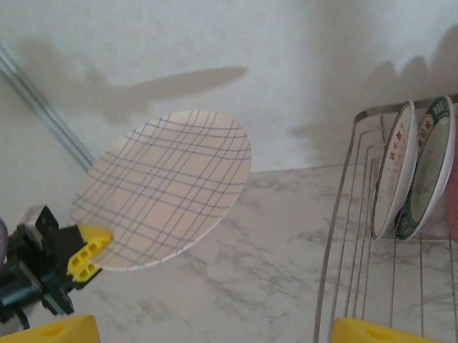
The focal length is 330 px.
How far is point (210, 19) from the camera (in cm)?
49.9
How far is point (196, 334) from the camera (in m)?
0.504
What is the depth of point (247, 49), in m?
0.515
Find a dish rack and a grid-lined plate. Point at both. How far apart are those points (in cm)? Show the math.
Dish rack: pixel (418, 286), depth ≈ 41.2 cm
Grid-lined plate: pixel (171, 179), depth ≈ 41.7 cm
Difference across the image ≈ 33.8 cm
Depth difference = 41.7 − 41.2 = 0.5 cm
Distance = √(difference across the image² + depth difference²) = √(33.8² + 0.5²) = 33.8 cm
